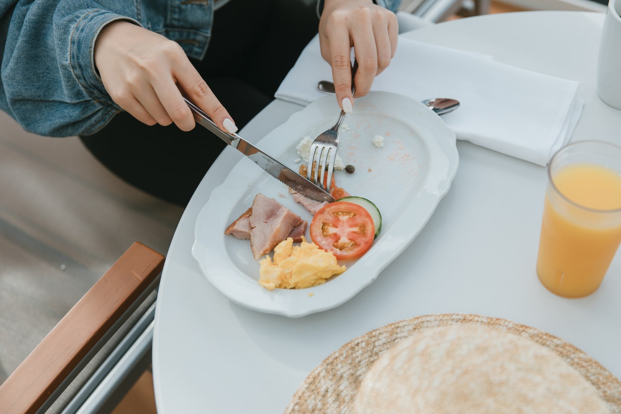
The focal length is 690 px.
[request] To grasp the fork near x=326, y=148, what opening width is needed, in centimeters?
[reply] 3 centimeters
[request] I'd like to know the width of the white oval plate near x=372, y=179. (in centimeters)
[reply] 19 centimeters
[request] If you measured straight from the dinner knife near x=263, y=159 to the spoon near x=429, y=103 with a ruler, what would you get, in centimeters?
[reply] 22 centimeters
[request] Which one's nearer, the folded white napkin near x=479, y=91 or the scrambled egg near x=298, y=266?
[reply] The scrambled egg
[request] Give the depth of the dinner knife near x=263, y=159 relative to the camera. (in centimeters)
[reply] 77 centimeters
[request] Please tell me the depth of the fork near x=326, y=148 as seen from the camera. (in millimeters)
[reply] 784 millimeters
